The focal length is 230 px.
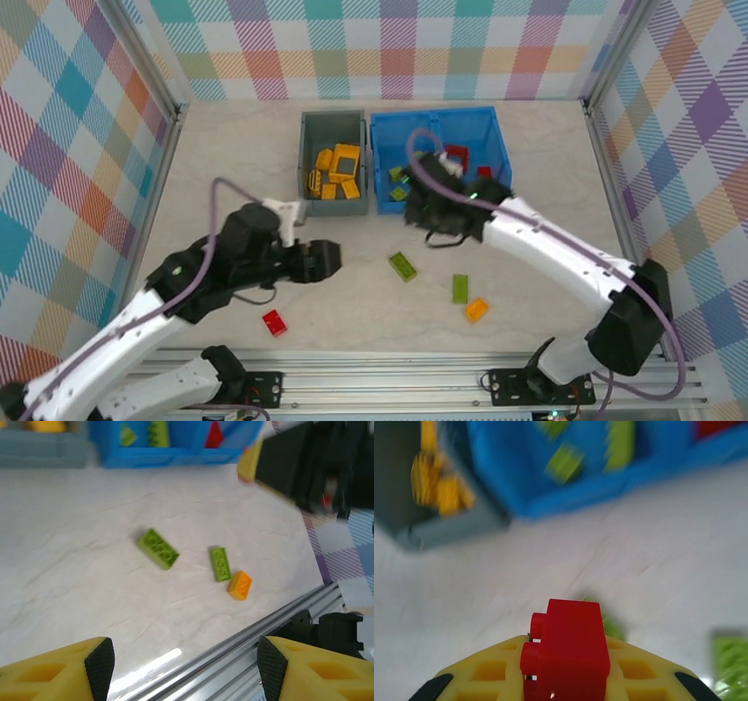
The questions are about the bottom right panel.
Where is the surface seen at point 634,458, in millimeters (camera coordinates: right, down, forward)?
(79, -108, 237)

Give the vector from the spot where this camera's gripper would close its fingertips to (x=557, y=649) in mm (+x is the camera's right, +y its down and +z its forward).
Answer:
(-2, -11, -30)

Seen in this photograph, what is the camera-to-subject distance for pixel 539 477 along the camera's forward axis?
0.951 ft

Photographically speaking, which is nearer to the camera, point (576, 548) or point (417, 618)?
point (576, 548)

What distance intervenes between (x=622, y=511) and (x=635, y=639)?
14.3 cm

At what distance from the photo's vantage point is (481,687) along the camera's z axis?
0.056 meters

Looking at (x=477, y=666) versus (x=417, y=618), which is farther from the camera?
(x=417, y=618)

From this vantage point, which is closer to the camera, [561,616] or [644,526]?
[561,616]

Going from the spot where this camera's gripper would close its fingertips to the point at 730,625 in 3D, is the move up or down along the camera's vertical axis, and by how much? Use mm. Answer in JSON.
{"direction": "down", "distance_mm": 27}

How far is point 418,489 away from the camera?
1.031 ft

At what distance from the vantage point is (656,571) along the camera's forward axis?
246 millimetres

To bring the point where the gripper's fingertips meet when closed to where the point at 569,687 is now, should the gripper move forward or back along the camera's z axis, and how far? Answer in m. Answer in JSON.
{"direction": "back", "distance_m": 0.032}

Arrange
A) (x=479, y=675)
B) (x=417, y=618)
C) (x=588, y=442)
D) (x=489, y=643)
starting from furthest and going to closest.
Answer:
(x=417, y=618), (x=489, y=643), (x=588, y=442), (x=479, y=675)

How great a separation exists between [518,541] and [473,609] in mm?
117

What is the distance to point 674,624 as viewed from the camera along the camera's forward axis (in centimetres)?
24.0

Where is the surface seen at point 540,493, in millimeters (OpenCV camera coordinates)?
(-22, -85, 286)

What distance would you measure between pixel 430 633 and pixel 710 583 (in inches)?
14.87

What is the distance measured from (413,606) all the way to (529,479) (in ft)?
0.885

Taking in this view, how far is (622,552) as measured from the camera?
259 mm

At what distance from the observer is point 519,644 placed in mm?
81

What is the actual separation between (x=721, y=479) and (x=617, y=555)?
0.127 metres

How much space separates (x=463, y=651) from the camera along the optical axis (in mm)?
325

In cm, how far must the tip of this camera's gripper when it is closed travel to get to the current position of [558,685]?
3.1

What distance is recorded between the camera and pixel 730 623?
22.4 centimetres

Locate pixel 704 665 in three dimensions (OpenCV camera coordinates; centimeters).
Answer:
(14.8, 10.5, 23.0)

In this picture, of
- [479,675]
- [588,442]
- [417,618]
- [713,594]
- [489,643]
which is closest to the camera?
[479,675]
